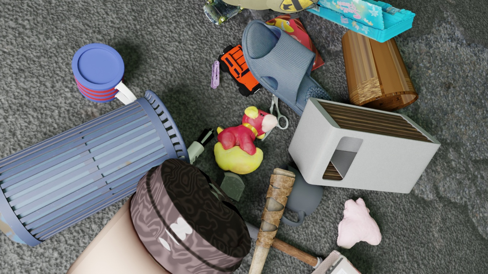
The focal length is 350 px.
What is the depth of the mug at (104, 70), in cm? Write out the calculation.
Endpoints: (75, 53), (136, 99)
Real size ~ 12.4 cm
Size in pixels = sqrt((136 - 75)**2 + (99 - 53)**2) = 76 px
Depth = focal length * real size / size in pixels = 350 * 12.4 / 76 = 57.1 cm
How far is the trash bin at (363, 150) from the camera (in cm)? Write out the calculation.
Endpoints: (292, 137), (429, 162)
Real size ~ 26.3 cm
Size in pixels = sqrt((429 - 292)**2 + (162 - 137)**2) = 139 px
Depth = focal length * real size / size in pixels = 350 * 26.3 / 139 = 66.2 cm
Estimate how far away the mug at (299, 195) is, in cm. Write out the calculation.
Endpoints: (293, 166), (288, 225)
Real size ~ 10.8 cm
Size in pixels = sqrt((293 - 288)**2 + (225 - 166)**2) = 59 px
Depth = focal length * real size / size in pixels = 350 * 10.8 / 59 = 64.1 cm
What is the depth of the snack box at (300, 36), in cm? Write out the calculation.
Endpoints: (278, 16), (323, 64)
Real size ~ 13.9 cm
Size in pixels = sqrt((323 - 278)**2 + (64 - 16)**2) = 66 px
Depth = focal length * real size / size in pixels = 350 * 13.9 / 66 = 73.7 cm
